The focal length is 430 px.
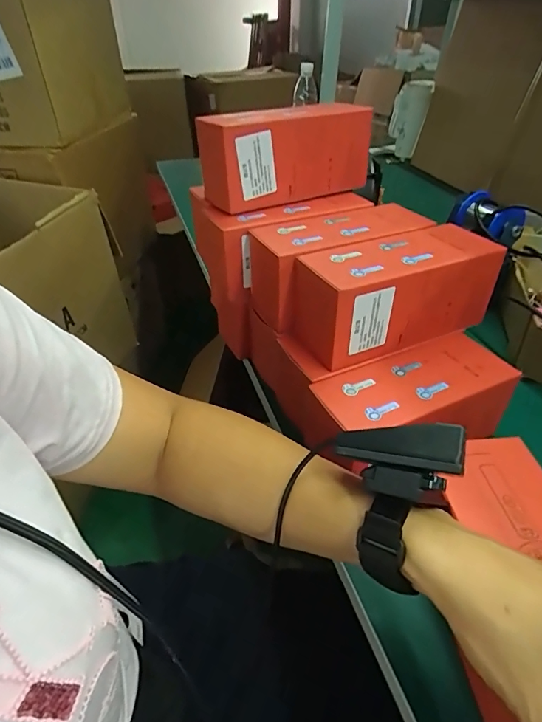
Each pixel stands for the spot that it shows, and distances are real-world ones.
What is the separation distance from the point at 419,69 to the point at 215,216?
6.166 ft

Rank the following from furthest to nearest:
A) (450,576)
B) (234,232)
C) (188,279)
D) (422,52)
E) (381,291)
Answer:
(422,52) → (188,279) → (234,232) → (381,291) → (450,576)

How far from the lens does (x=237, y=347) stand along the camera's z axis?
1.767 ft

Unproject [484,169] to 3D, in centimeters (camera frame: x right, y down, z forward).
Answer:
(65.0, -58.5, 130.1)

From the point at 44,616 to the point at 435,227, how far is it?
44.9cm

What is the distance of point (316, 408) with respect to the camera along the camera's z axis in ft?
1.230

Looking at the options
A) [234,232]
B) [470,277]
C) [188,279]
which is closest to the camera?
[470,277]

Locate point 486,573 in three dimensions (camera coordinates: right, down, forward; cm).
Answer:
(10.5, 10.4, 20.9)

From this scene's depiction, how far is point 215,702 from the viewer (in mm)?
505

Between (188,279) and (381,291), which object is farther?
(188,279)

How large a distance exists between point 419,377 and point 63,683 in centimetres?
33.2

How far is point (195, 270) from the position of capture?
152.6cm

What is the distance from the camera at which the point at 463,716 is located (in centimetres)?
26.5

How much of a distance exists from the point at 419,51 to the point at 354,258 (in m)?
2.115

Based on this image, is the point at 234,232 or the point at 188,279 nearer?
the point at 234,232

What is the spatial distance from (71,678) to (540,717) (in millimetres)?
203

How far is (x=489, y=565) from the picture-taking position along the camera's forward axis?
0.212 m

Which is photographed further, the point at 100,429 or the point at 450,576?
the point at 100,429

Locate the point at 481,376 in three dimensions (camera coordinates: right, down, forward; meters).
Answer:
(0.192, 0.014, 0.388)

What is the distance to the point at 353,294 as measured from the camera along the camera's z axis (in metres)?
0.354

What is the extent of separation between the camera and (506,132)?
1137 mm

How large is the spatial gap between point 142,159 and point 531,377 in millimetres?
1518

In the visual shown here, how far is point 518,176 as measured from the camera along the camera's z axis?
3.989 ft
